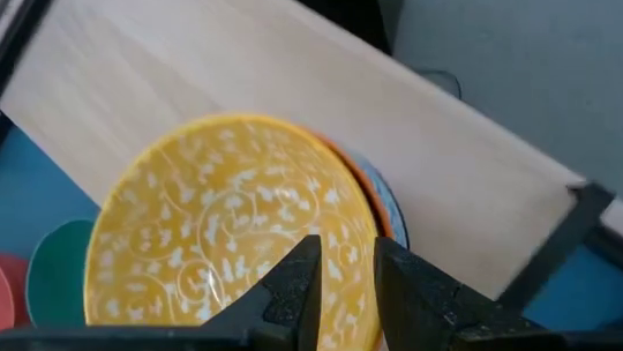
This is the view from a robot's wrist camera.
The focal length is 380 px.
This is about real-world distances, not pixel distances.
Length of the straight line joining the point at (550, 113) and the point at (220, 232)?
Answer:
117.2 cm
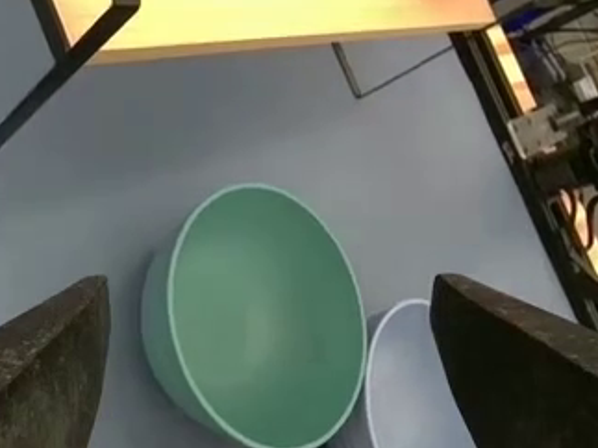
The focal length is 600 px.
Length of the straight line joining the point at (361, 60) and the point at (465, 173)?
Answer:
19.8 cm
